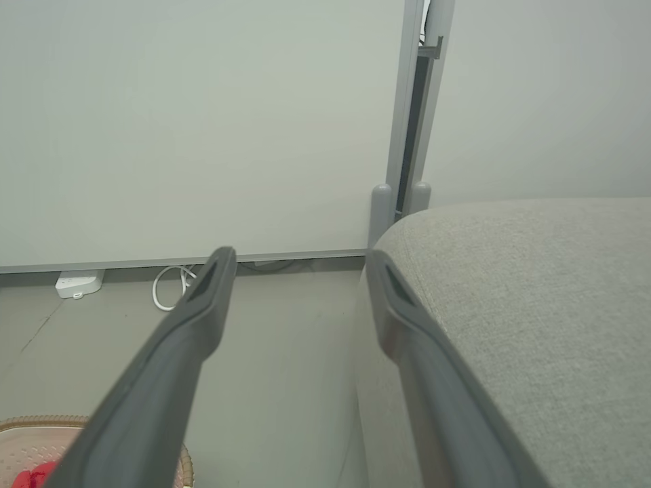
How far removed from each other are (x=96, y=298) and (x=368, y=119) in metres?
0.723

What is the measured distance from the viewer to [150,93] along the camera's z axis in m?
0.538

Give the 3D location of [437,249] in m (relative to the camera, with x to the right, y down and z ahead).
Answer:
(0.107, 0.005, 0.328)

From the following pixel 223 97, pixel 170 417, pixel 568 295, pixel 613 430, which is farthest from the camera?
pixel 223 97

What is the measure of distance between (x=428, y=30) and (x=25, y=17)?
0.633 m

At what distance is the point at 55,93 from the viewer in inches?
20.38

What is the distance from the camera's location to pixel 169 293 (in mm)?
752

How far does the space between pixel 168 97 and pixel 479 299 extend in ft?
1.850

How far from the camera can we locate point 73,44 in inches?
18.95

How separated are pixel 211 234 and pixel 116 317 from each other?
27.9cm

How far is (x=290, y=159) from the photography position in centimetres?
63.2

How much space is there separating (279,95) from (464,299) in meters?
0.462

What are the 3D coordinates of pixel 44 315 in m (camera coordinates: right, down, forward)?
(-0.634, 0.162, 0.686)

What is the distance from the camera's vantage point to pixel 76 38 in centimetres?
47.8

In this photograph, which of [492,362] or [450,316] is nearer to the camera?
[492,362]

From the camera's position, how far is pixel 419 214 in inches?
15.84

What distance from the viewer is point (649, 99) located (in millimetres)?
617

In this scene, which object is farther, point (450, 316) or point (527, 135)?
point (527, 135)

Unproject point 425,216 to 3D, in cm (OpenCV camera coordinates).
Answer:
(11.4, -3.2, 39.2)

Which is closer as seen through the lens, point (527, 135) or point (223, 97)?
point (223, 97)

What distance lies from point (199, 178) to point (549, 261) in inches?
22.74

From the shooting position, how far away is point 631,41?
0.555 m

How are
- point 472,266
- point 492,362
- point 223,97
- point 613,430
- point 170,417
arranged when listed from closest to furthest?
point 170,417
point 613,430
point 492,362
point 472,266
point 223,97
